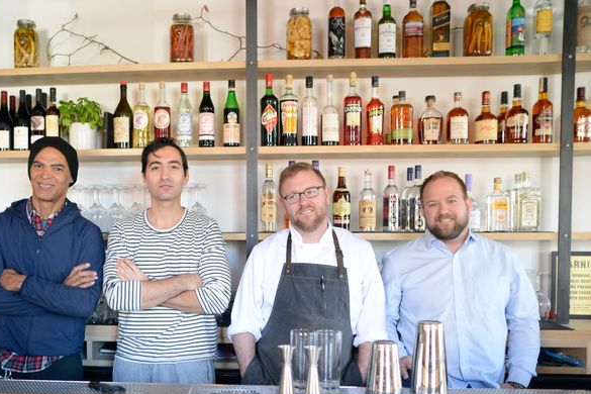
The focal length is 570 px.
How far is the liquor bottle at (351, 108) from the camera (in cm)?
246.1
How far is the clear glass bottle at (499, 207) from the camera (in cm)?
250.8
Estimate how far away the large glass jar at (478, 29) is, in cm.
243.0
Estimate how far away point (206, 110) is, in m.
2.516
